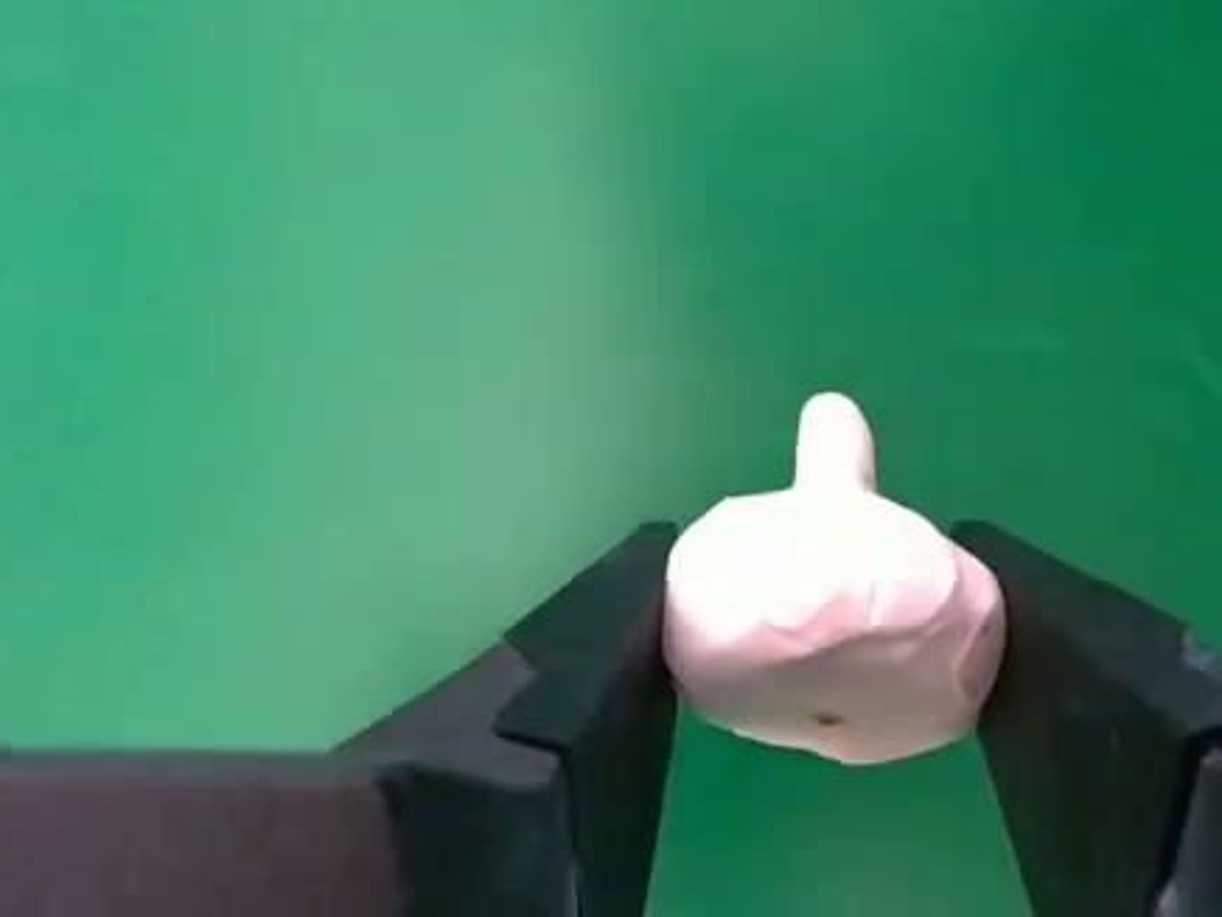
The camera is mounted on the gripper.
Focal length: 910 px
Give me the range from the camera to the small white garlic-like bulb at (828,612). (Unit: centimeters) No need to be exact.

About 8 centimeters from the camera.

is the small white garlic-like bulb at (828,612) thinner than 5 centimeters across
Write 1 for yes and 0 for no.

1

